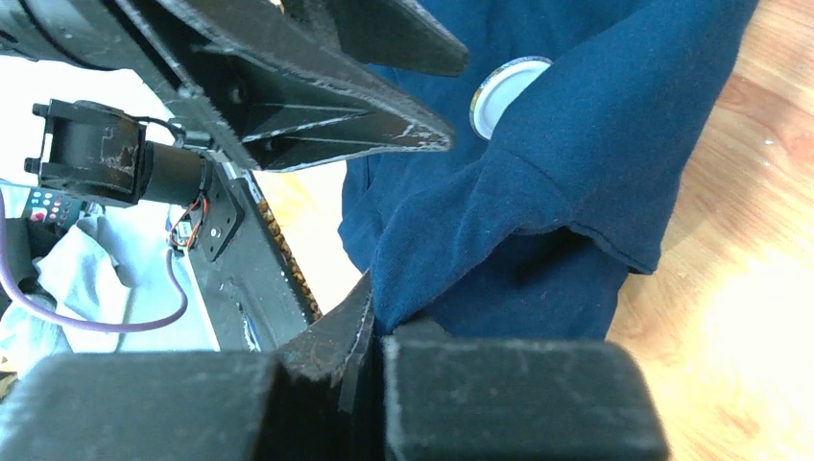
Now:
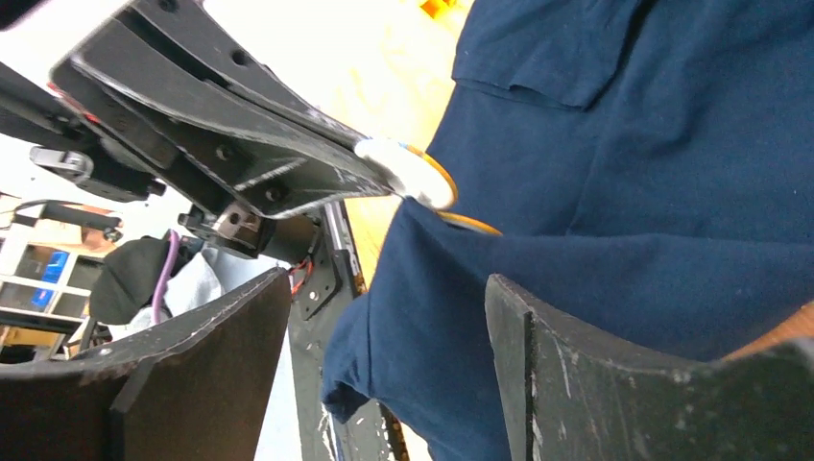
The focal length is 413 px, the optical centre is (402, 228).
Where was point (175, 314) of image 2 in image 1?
[58, 296]
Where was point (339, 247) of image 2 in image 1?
[234, 176]
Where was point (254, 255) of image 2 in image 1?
[133, 201]
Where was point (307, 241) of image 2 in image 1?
[195, 178]
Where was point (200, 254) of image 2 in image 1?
[75, 227]
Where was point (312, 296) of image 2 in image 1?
[214, 233]
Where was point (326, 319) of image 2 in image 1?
[236, 253]
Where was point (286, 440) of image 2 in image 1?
hidden
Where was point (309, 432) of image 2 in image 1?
hidden
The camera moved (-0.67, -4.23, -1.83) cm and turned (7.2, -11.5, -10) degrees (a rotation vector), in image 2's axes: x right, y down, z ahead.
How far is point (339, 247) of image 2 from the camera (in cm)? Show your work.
Same point in image 1: (234, 176)
Lens distortion: small
Corrected for the turn = (234, 176) rotated by (-7.2, 11.5, 10) degrees = (332, 210)
Disparity in y = 210 - 247 = -37 px
Pixels from centre = 210 - 228 = -18 px
Depth = (focal length · move down - pixels from centre · move ahead) / disparity = (413 · (-4.23) - (-18) · (-1.83)) / (-37) = (-1746.99 - 32.94) / (-37) = -1779.93 / (-37) = 48.1 cm
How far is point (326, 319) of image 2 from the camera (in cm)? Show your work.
Same point in image 1: (236, 253)
Lens distortion: small
Corrected for the turn = (236, 253) rotated by (-7.2, 11.5, 10) degrees = (319, 282)
Disparity in y = 282 - 319 = -37 px
Pixels from centre = 282 - 228 = 54 px
Depth = (focal length · move down - pixels from centre · move ahead) / disparity = (413 · (-4.23) - 54 · (-1.83)) / (-37) = (-1746.99 - (-98.82)) / (-37) = -1648.17 / (-37) = 44.5 cm
